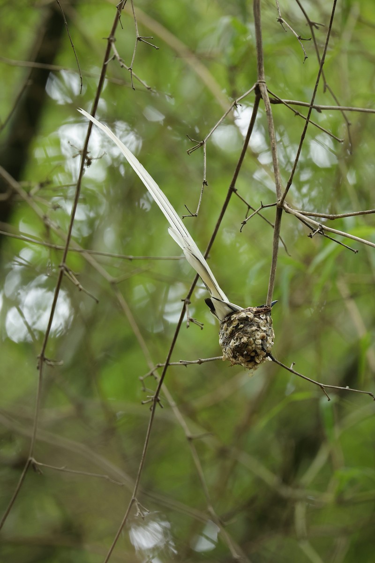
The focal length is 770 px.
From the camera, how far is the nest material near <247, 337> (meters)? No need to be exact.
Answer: About 0.76 meters.
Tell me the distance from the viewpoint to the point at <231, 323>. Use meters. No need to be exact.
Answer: About 0.78 meters from the camera.
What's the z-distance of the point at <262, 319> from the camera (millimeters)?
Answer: It's 766 millimeters away.
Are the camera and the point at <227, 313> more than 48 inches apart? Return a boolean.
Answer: False
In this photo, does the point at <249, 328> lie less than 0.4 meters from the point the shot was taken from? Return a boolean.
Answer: False
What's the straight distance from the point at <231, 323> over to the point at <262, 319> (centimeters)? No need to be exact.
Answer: 3 centimeters
